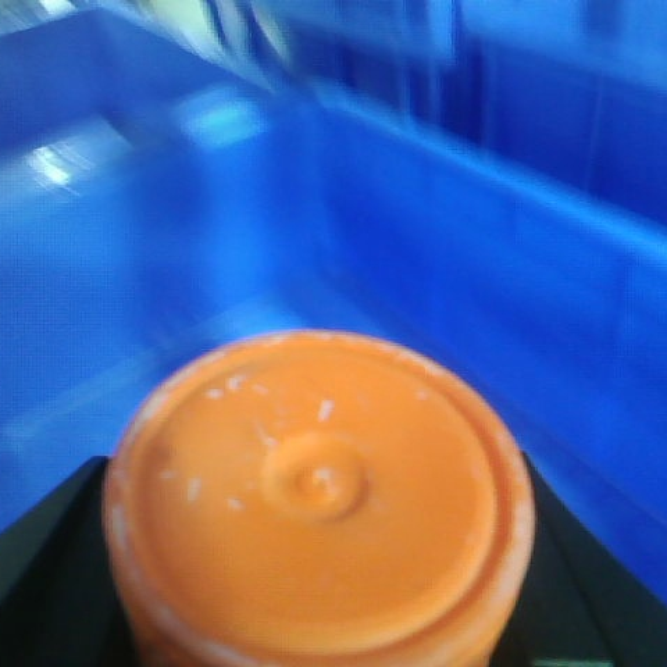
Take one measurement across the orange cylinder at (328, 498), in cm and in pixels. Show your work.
Real size ≈ 5.0 cm
Endpoints: (104, 498), (531, 498)
Apparent size = 531 − 104 = 427 px
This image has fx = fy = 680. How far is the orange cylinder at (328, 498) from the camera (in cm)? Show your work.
Distance = focal length × real size ÷ apparent size = 680 × 5.0 ÷ 427 = 8.0 cm
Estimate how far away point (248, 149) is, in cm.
46.8
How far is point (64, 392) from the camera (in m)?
0.473
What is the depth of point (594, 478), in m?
0.375
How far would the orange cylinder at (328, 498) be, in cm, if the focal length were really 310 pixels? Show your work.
Distance = focal length × real size ÷ apparent size = 310 × 5.0 ÷ 427 = 3.6 cm
